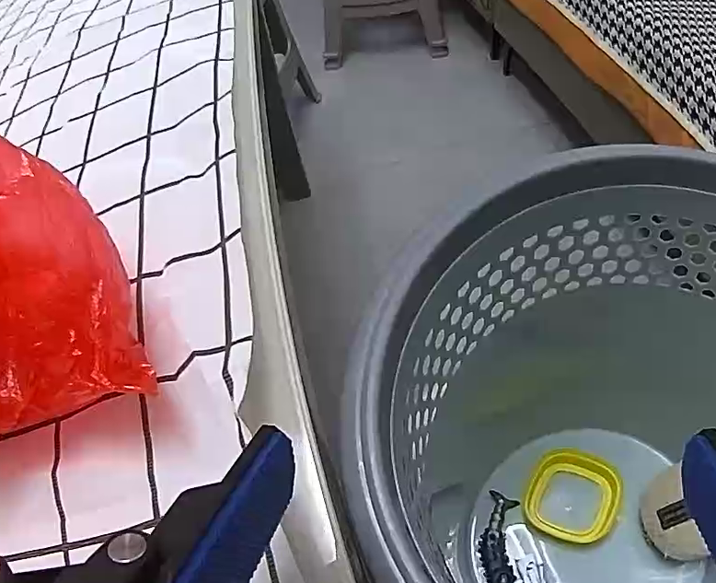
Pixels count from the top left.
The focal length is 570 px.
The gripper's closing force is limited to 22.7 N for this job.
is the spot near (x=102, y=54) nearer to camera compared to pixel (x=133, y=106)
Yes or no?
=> No.
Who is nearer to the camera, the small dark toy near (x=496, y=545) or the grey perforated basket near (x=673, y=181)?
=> The grey perforated basket.
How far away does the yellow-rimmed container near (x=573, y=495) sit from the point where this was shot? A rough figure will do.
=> 387 millimetres.
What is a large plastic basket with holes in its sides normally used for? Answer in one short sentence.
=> It is normally used for holding laundry or storing household items.
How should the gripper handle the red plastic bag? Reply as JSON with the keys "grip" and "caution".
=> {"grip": "pinch a loose fold of the plastic gently", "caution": "lift slowly so the thin plastic does not tear"}
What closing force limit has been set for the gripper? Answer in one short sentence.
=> The closing force limit is 22.7 N.
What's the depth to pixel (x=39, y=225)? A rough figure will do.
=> 135 millimetres.
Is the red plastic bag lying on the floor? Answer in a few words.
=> No, it's on a tabletop.
